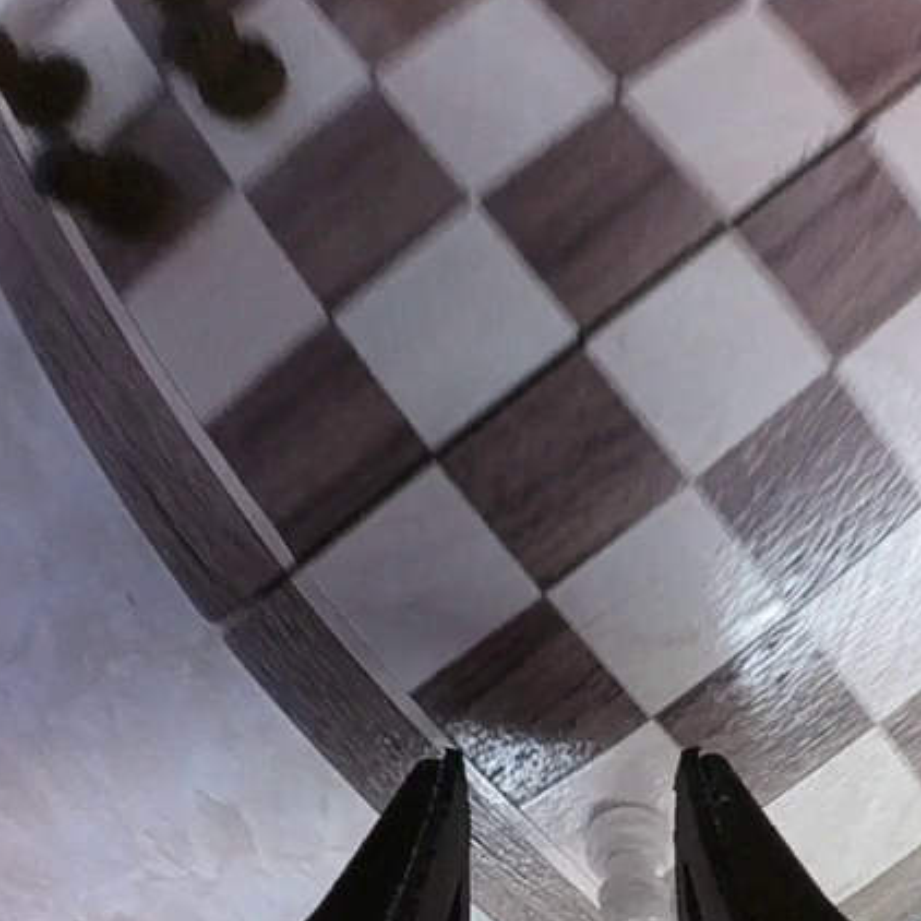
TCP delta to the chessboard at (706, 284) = right: 2.3 cm; up: 5.1 cm; forward: 5.7 cm
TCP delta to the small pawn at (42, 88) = left: 9.9 cm; up: 9.1 cm; forward: 6.8 cm
